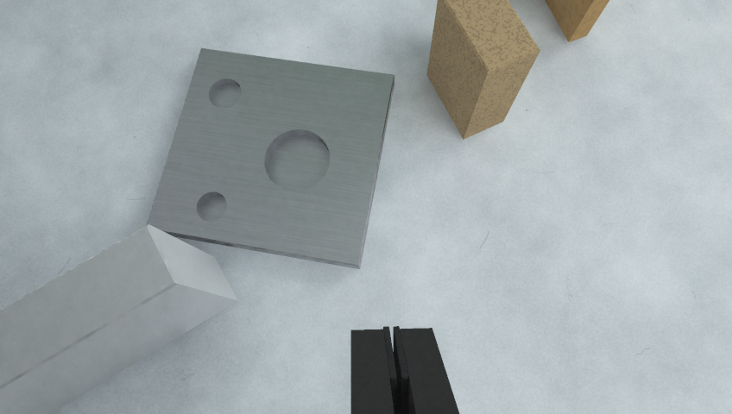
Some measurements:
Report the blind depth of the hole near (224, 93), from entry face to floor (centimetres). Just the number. 0.4
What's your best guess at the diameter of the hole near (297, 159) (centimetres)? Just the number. 3.1
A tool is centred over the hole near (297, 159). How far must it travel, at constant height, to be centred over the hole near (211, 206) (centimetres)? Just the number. 4.5
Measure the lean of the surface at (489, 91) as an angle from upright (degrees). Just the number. 0
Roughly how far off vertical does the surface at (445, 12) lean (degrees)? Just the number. 1
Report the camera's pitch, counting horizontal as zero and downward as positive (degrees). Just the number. 74
